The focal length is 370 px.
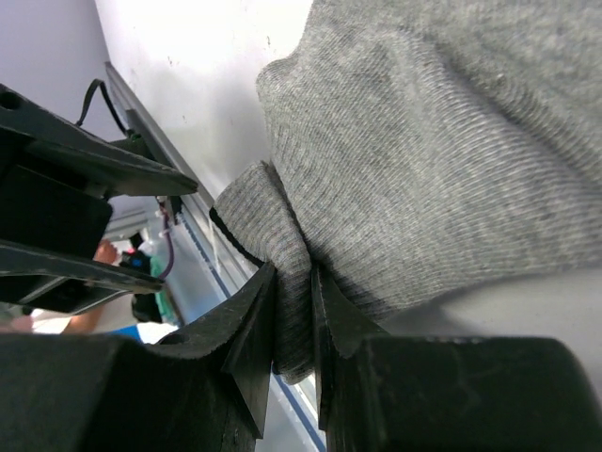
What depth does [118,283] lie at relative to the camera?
0.461 feet

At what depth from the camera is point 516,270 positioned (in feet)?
0.219

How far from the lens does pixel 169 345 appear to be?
0.068 meters

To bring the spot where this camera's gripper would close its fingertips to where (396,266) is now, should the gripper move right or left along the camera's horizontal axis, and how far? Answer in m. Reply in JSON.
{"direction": "right", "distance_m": 0.029}

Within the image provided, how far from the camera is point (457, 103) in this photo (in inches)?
2.75

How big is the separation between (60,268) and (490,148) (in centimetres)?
14.8

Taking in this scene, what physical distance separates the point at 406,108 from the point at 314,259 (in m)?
0.066

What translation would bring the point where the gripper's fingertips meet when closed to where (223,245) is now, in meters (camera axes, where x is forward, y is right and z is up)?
(0.134, -0.060, 0.002)

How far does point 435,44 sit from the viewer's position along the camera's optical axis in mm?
74

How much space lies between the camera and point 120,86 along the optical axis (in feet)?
1.699

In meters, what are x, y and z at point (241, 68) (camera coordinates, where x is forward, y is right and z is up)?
(0.166, -0.030, 0.070)

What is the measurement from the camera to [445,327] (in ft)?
0.328

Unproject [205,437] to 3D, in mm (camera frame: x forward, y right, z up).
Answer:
(64, -18, -37)

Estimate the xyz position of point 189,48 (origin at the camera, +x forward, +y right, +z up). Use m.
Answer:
(0.223, -0.072, 0.107)

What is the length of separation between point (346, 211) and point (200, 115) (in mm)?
171

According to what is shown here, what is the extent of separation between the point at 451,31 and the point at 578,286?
0.176 feet

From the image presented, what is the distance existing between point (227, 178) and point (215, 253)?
97mm

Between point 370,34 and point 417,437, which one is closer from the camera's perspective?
point 417,437

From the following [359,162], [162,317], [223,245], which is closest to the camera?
[359,162]

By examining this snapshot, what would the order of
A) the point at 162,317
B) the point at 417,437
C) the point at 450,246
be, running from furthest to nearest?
the point at 162,317 → the point at 450,246 → the point at 417,437

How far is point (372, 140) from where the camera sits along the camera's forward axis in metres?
0.095

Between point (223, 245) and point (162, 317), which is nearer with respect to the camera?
point (223, 245)

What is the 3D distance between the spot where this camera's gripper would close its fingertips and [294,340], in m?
0.031

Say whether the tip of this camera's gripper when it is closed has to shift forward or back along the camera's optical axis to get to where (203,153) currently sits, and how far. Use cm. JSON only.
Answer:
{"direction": "forward", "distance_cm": 11.5}

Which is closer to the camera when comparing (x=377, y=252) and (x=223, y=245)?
(x=377, y=252)

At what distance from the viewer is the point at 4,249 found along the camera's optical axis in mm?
136

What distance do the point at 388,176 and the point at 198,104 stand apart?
0.185 m
